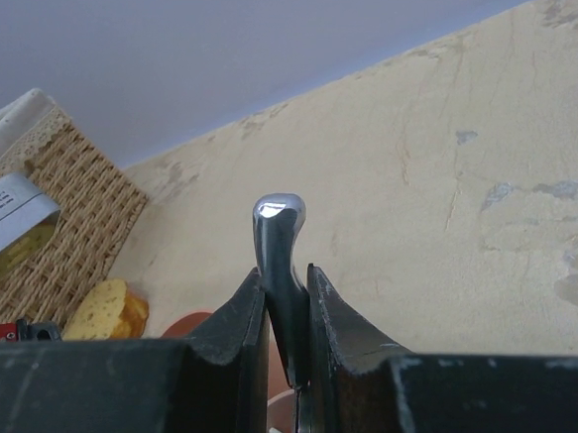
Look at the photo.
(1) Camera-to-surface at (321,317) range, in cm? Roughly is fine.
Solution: 10 cm.
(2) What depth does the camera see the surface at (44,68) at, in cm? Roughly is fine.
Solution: 57 cm.
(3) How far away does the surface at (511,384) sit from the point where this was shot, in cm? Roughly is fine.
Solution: 3 cm.
